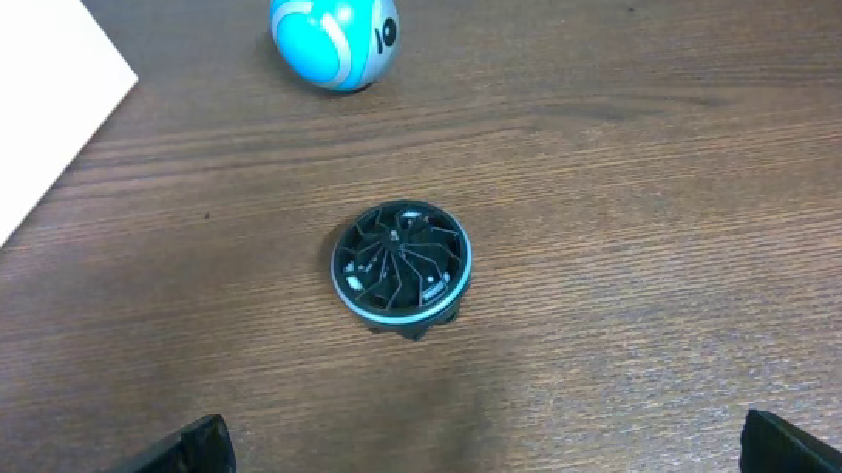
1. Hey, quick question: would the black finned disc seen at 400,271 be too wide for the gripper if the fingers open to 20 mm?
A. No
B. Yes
B. Yes
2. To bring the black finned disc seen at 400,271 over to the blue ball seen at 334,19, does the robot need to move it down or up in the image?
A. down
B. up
B. up
